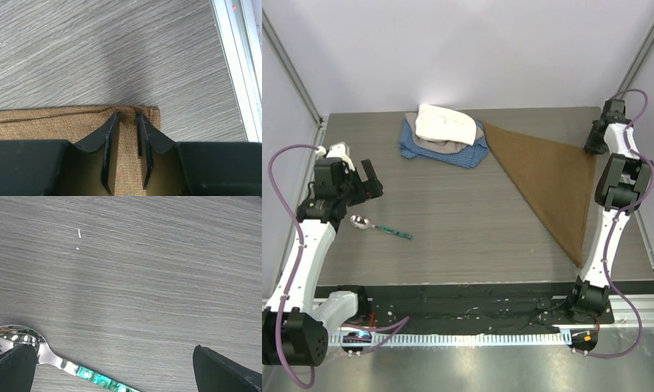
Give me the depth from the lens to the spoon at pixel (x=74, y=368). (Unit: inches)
11.7 in.
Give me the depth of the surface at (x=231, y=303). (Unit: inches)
14.6 in.
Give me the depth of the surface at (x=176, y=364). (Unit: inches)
13.4 in.
